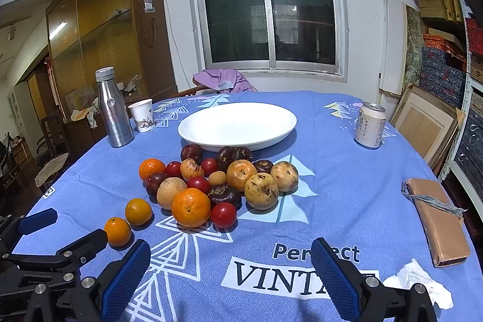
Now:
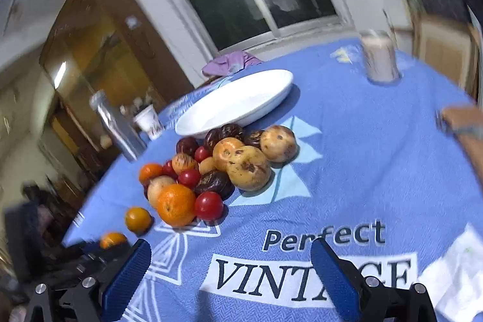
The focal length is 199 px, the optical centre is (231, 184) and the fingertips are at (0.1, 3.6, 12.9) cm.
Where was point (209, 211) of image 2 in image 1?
[226, 219]
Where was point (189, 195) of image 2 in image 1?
[208, 202]
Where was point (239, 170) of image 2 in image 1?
[259, 192]
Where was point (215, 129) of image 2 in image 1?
[229, 147]
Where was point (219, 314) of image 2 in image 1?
[243, 305]
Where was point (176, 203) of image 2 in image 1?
[197, 206]
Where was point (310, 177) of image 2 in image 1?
[307, 208]
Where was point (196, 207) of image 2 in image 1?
[215, 214]
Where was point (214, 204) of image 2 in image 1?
[231, 215]
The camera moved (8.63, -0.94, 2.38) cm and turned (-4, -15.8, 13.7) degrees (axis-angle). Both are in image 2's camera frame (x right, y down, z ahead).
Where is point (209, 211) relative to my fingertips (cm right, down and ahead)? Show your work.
Same point in image 1: (226, 219)
Lens distortion: small
Corrected for the turn = (226, 219) rotated by (4, 15.8, -13.7) degrees = (288, 199)
Shift in x = 288 - 209 = 79 px
Pixels from centre = 288 - 231 = 57 px
Depth = (focal length * move right - pixels from centre * move ahead) / shift = (199 * 8.63 - 57 * 2.38) / 79 = (1717.37 - 135.66) / 79 = 1581.71 / 79 = 20.0 cm
Right of the camera = (x - centre x) * depth / focal length = (209 - 231) * 20.0 / 199 = -2.2 cm
Down from the camera = (y - centre y) * depth / focal length = (211 - 184) * 20.0 / 199 = 2.7 cm
From the fingertips = (right, down, depth) - fingertips = (-2.2, 2.7, 20.0) - (0.1, 3.6, 12.9) = (-2.3, -0.9, 7.1) cm
Between the fingers? no
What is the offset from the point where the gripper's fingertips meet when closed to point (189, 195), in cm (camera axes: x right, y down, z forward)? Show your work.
Same point in image 1: (208, 202)
Lens distortion: small
Corrected for the turn = (208, 202) rotated by (4, 15.8, -13.7) degrees = (266, 187)
Shift in x = 266 - 189 = 77 px
Pixels from centre = 266 - 231 = 35 px
Depth = (focal length * move right - pixels from centre * move ahead) / shift = (199 * 8.63 - 35 * 2.38) / 77 = (1717.37 - 83.3) / 77 = 1634.07 / 77 = 21.2 cm
Right of the camera ~ -4.6 cm
Down from the camera ~ 1.3 cm
From the fingertips = (right, down, depth) - fingertips = (-4.6, 1.3, 21.2) - (0.1, 3.6, 12.9) = (-4.7, -2.3, 8.3) cm
Between the fingers? no
